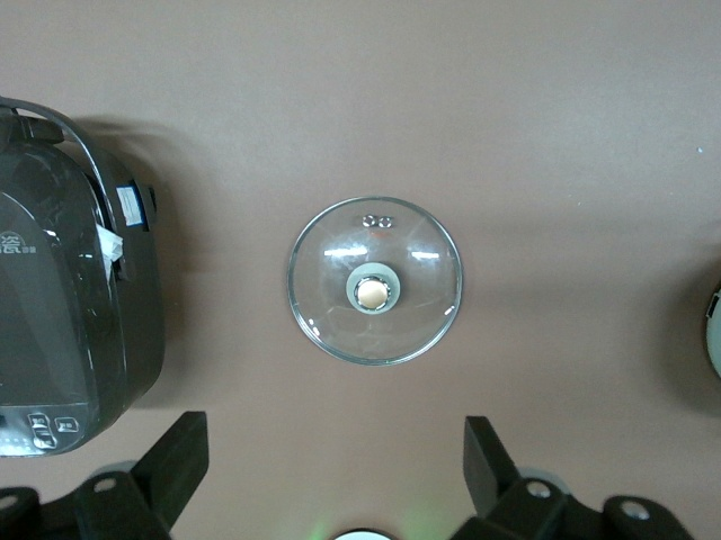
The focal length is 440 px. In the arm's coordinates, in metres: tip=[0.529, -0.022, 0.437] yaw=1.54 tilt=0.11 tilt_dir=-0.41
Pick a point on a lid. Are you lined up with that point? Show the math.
Lid: pixel (376, 275)
Spot straight below the gripper: (369, 259)
Gap right in the image ≈ 0.010 m
Gap up in the image ≈ -0.015 m
Image right, in the arm's axes = (cos(yaw), sin(yaw)) = (cos(1.54), sin(1.54)) = (0.031, 1.000)
Image up, in the arm's axes = (-sin(yaw), cos(yaw)) = (-1.000, 0.031)
Move = gap right × image right + gap up × image up = 0.010 × (0.031, 1.000) + (-0.015) × (-1.000, 0.031) = (0.015, 0.010) m
Goal = tip + move = (0.529, -0.022) + (0.015, 0.010) = (0.544, -0.012) m
Distance to move = √(0.015² + 0.010²) = 0.018 m
Lined up (within 0.02 m)? 0.018 < 0.02, so yes
